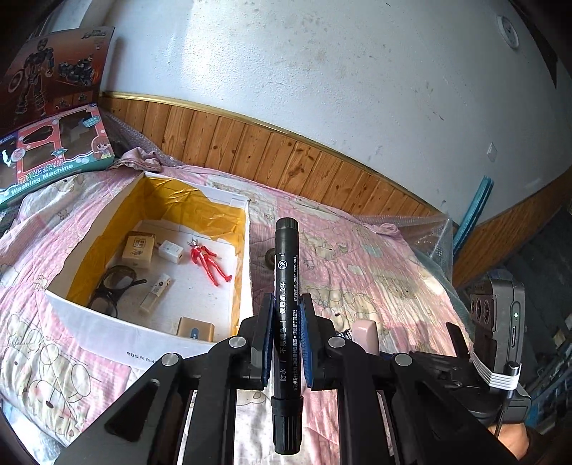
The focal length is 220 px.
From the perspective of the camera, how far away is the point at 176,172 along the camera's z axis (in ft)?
2.130

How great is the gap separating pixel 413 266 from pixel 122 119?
4.158ft

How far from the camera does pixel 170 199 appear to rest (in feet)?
1.279

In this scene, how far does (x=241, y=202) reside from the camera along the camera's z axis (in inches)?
16.49

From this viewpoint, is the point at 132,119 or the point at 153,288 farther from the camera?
the point at 132,119

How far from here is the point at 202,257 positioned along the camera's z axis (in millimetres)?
395

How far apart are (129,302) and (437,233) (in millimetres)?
1263

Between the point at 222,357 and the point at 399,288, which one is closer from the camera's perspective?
the point at 222,357

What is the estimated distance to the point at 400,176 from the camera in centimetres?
81.3

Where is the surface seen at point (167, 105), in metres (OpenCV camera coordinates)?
(-0.400, -0.464, 0.557)

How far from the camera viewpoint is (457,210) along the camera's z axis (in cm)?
94.1

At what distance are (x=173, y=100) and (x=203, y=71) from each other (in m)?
0.140

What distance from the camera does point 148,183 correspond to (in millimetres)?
359

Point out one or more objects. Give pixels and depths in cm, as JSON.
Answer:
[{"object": "open white box", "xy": [107, 332], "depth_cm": 14.8}, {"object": "black marker pen", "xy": [286, 271], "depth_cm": 11.8}]

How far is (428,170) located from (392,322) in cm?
71.9

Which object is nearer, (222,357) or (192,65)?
(222,357)

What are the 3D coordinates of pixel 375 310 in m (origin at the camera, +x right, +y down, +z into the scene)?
(0.216, 0.162, 0.479)

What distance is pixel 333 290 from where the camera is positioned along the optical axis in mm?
492
